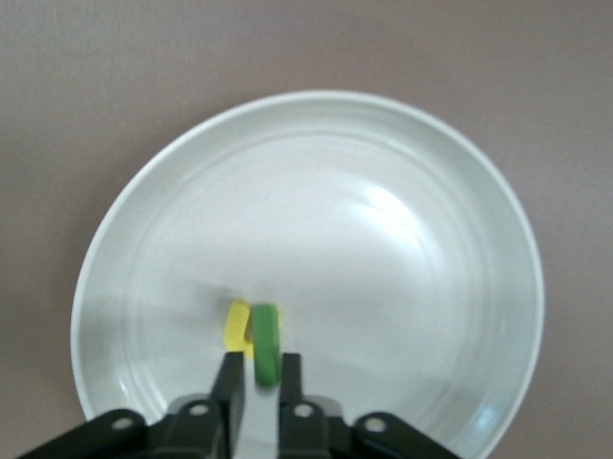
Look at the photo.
What is the direct line distance between the spot at pixel <315, 257> and the spot at pixel <465, 177>? I need it in centimeters. Tell me briefly.

approx 7 cm

How far away from the viewer does the spot at pixel <385, 231> sit? I need it in centimeters. Tell me briefly.

20 cm.

How far away from the viewer does the spot at pixel <4, 144> sit? I need it in centimeters. Answer in a sentence.

That's 17 cm.

Can you tell how far the spot at pixel <461, 116> is from the camera? I need it in centimeters. Tell me briefly.

Roughly 20 cm.

Find the distance between the spot at pixel <599, 70> and the spot at pixel <530, 261>. I need it in centimeters. Tell me briefly.

~10 cm

Find the depth of the spot at pixel <315, 257>. I need it in centimeters. Tell me briefly.

Around 20 cm.

